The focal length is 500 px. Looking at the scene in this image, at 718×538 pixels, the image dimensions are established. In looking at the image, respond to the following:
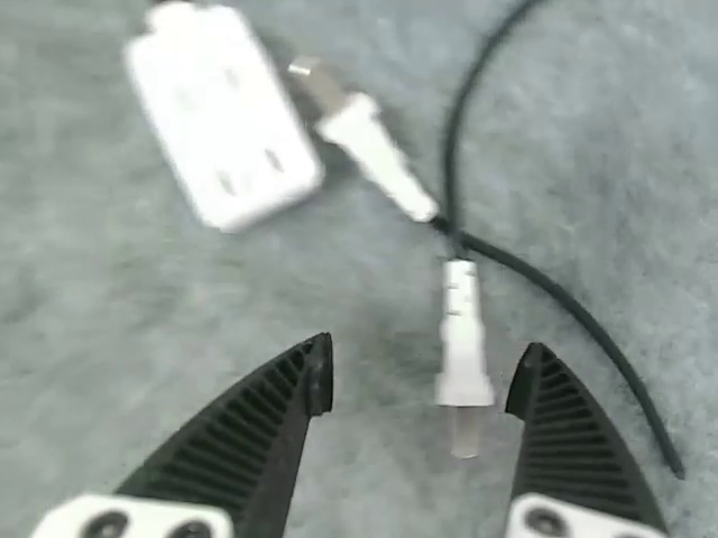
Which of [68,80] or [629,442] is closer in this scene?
[68,80]

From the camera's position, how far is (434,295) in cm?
15.4

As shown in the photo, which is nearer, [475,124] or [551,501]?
[551,501]

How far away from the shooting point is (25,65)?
5.17 inches

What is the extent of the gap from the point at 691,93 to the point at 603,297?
74mm

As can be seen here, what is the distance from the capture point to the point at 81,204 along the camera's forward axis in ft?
0.445

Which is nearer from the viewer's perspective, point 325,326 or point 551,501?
point 551,501

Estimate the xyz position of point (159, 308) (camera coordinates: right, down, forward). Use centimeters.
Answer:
(-5.8, 1.1, 14.1)

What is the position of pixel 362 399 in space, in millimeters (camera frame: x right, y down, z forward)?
(-2, 39, 152)

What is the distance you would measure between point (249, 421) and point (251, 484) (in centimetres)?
1.5

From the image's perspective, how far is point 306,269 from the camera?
14.7cm

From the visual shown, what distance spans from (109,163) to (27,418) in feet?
0.237

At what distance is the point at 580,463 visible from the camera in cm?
8.8

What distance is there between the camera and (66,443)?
5.44 inches

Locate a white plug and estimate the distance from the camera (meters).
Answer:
(463, 336), 0.142 meters

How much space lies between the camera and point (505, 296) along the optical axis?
0.158 metres

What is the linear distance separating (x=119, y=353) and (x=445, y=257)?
0.318 feet

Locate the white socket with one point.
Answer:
(218, 112)

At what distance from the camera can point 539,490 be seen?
0.082 meters
